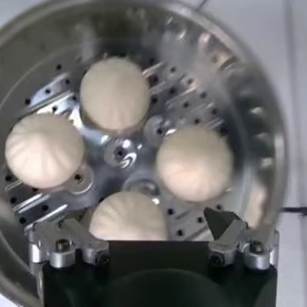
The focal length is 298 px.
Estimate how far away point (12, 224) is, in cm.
29.2
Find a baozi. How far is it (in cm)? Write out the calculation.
Position in the image: (128, 213)
Endpoints: (91, 215), (165, 215)
Span in pixels = 165 - 91 = 74 px
Real span ≈ 6.8 cm
Depth = focal length · real span / span in pixels = 298 · 6.8 / 74 = 27.4 cm
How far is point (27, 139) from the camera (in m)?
0.272
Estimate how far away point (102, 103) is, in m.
0.300
